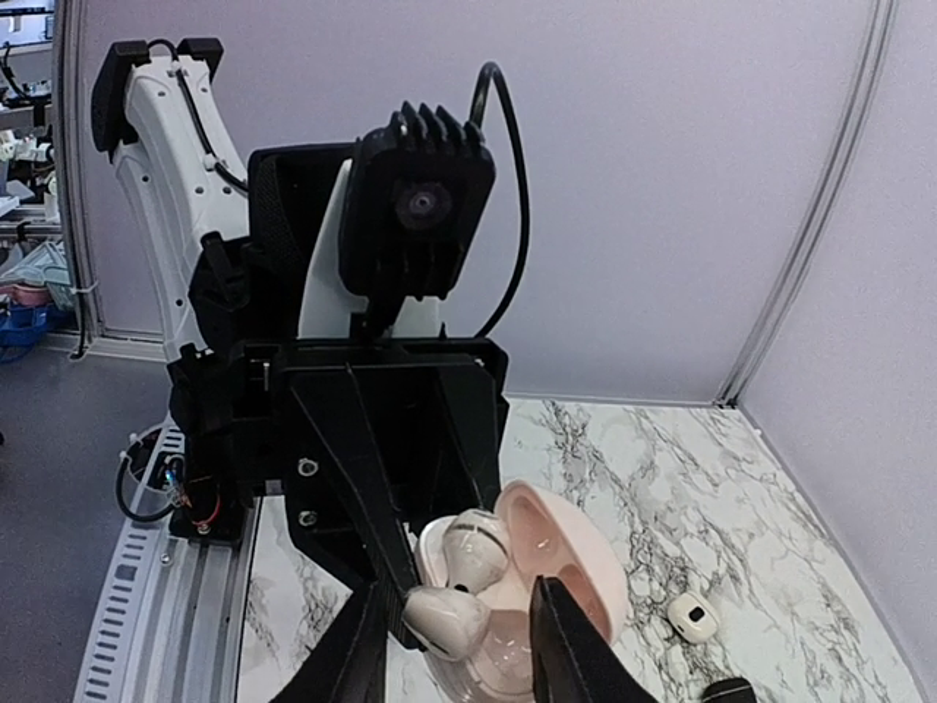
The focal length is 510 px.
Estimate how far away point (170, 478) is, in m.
0.392
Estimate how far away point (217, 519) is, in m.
0.396
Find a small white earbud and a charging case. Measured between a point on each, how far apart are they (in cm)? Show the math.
Small white earbud: at (476, 541), depth ≈ 10.3 cm
Charging case: at (554, 541), depth ≈ 10.4 cm
Offset in the image plane ≈ 1.7 cm
Depth offset = 10.4 - 10.3 = 0.1 cm
Total distance = √(offset in the image plane² + depth offset²) = √(1.7² + 0.1²) = 1.7 cm
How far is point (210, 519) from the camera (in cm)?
38.8
